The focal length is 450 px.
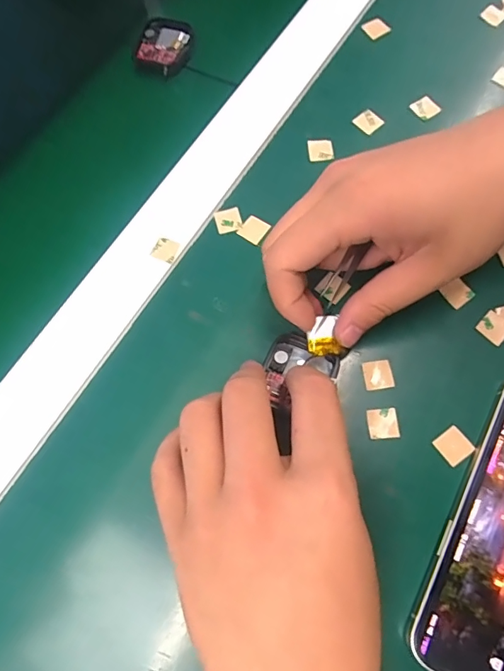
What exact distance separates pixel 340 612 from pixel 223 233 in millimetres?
201

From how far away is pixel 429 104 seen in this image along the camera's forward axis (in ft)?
0.967

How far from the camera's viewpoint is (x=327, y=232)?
0.192m

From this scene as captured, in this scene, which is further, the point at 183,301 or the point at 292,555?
the point at 183,301

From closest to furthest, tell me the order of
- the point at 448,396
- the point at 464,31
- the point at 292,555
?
the point at 292,555
the point at 448,396
the point at 464,31

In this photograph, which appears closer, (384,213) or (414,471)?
(384,213)

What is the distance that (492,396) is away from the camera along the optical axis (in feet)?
0.767

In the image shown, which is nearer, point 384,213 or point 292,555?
point 292,555

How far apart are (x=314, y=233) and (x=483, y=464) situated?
139 mm

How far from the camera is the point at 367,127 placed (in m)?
0.294

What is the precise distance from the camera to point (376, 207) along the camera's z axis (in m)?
0.186

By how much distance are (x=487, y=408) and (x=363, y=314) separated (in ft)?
0.274

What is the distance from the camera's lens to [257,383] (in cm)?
18.4

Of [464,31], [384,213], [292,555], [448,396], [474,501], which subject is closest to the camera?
[292,555]

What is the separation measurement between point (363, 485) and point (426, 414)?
5.0cm

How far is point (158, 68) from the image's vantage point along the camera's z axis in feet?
1.035

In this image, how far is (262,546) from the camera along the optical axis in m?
0.151

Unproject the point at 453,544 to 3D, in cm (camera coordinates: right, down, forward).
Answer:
(9.3, 9.7, 20.7)

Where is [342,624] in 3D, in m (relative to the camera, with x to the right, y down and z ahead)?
(0.031, 0.098, 0.153)

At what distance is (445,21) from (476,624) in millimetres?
387

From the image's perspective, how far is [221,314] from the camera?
255 mm

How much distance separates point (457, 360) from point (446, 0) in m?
0.284

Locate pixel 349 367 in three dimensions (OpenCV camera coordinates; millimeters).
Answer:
(53, 17, 241)
